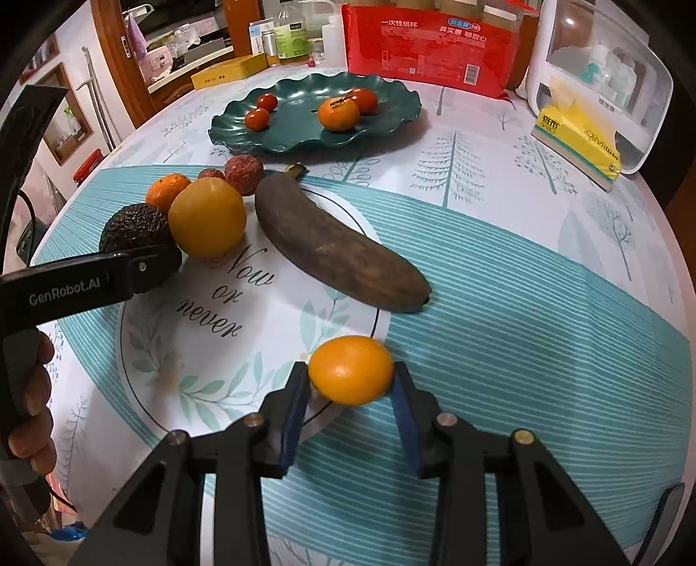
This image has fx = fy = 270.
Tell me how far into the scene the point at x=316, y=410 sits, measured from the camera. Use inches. about 4.8 in
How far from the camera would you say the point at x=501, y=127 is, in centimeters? about 25.4 cm
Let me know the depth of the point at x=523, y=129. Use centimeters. about 25.9 cm
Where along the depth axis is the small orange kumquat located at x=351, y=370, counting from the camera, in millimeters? about 103 mm
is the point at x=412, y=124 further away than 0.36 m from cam no
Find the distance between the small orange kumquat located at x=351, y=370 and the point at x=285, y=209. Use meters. about 0.095 m
